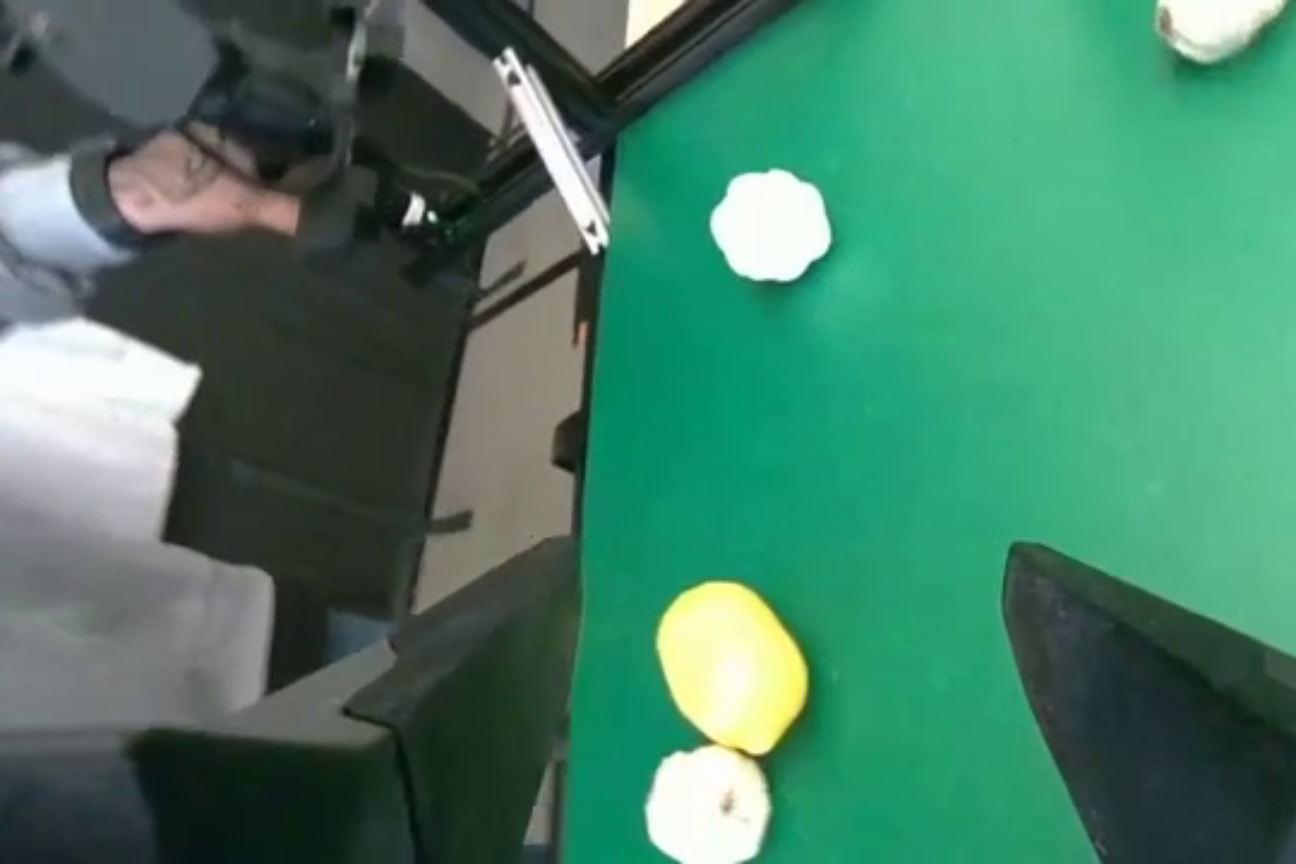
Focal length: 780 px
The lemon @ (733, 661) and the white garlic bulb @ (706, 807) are 5.4 centimetres apart.
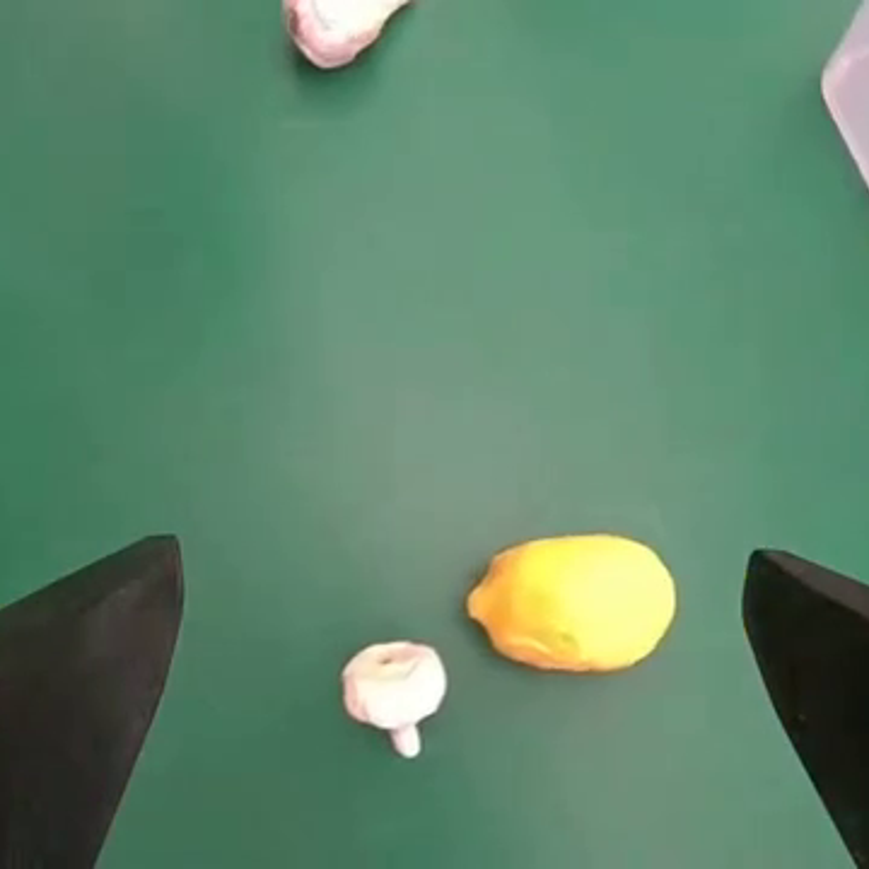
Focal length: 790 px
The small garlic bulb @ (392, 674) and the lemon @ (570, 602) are 6.5 centimetres apart.
